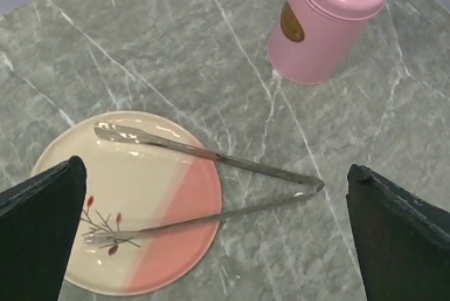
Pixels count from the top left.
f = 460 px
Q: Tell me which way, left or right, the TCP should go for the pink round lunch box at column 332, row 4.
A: right
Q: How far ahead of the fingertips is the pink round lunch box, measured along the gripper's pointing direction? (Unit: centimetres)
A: 34.8
